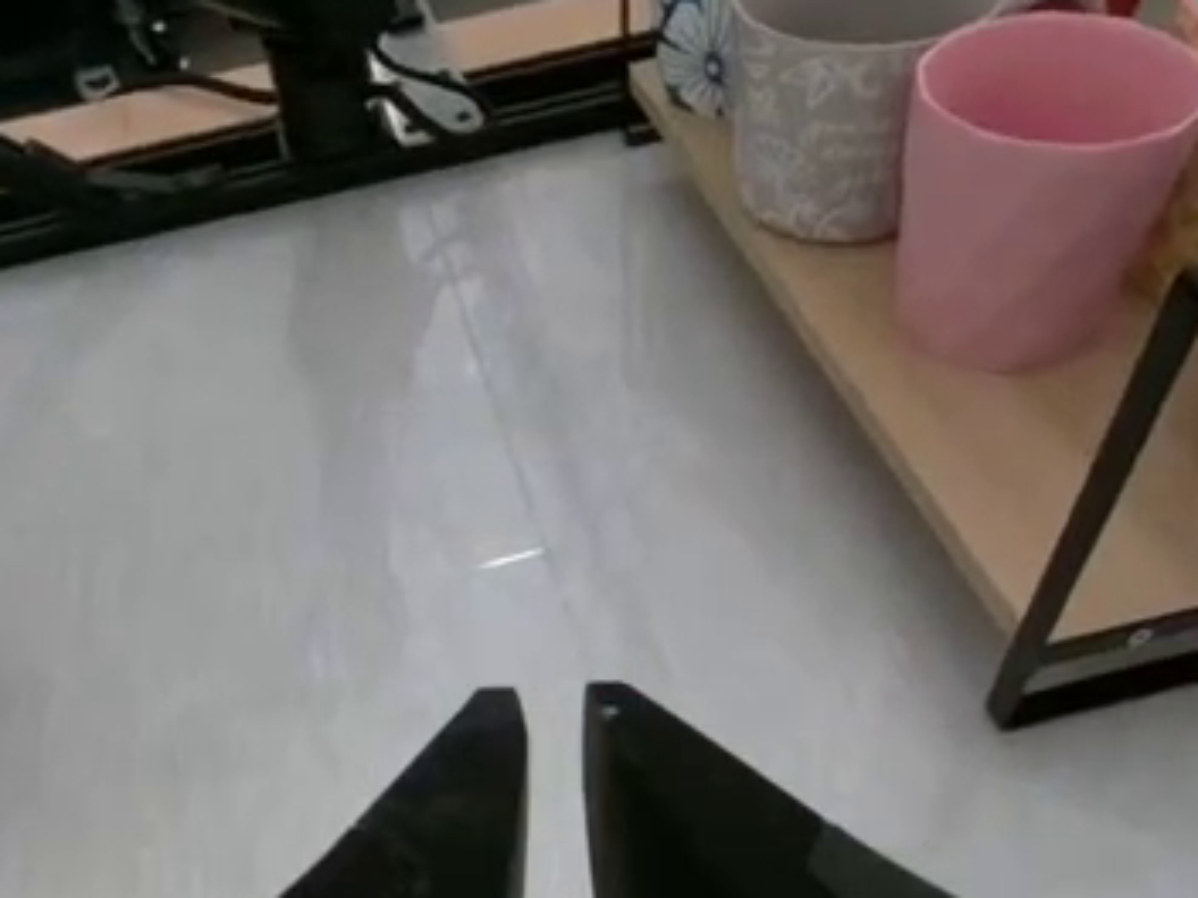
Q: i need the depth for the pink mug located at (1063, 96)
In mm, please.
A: 377 millimetres
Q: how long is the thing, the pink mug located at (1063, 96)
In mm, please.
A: 119 millimetres
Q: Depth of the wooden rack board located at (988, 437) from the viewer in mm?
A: 381 millimetres
